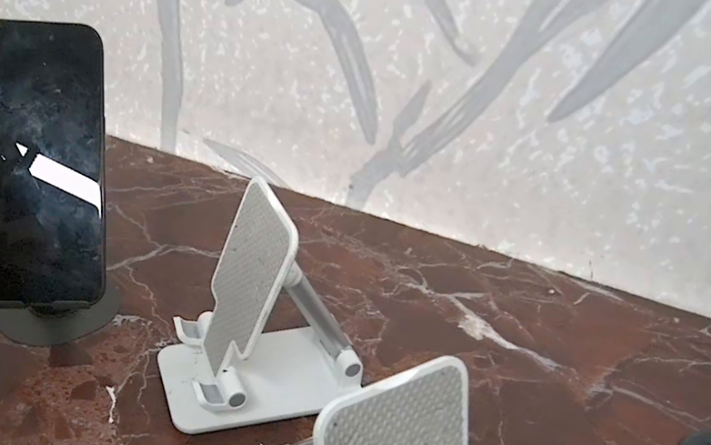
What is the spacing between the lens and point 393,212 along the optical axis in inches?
22.89

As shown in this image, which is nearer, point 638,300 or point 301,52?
point 638,300

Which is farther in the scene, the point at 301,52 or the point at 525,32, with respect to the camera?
the point at 301,52

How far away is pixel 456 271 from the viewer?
1.601ft

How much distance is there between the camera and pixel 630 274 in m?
0.537

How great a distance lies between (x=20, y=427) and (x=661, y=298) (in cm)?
47.6

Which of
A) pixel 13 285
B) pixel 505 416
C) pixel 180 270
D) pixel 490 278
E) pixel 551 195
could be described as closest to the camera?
pixel 13 285

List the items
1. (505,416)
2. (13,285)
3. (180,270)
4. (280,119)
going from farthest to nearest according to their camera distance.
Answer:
(280,119)
(180,270)
(505,416)
(13,285)

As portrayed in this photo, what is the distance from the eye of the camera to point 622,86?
19.69 inches

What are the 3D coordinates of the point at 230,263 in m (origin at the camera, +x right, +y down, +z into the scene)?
(-0.067, 0.020, 0.323)

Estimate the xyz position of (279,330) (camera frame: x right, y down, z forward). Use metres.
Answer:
(-0.050, 0.065, 0.392)

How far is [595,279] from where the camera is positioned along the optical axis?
0.545 meters

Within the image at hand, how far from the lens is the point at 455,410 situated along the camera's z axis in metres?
0.222

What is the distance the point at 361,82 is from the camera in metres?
0.553

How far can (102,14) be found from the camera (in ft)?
1.994

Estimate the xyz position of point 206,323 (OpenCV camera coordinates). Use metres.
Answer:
(-0.085, 0.053, 0.340)

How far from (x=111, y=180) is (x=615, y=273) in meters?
0.421

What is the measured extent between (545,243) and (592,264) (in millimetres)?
38

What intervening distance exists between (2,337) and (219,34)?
1.104ft

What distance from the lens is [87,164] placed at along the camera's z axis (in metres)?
0.336

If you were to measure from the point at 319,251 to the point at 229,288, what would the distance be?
0.544ft

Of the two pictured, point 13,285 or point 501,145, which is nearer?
point 13,285
